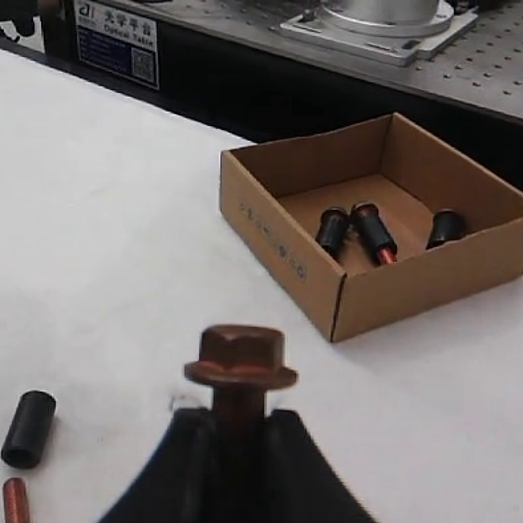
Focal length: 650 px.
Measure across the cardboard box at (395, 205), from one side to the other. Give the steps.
Real size ~ 15.8 cm
Edges: (255, 255), (491, 172)
Apparent size = sqrt((491 - 255)**2 + (255 - 172)**2) = 250 px
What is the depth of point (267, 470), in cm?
10.7
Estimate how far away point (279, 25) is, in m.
0.595
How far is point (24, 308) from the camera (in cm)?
38.2
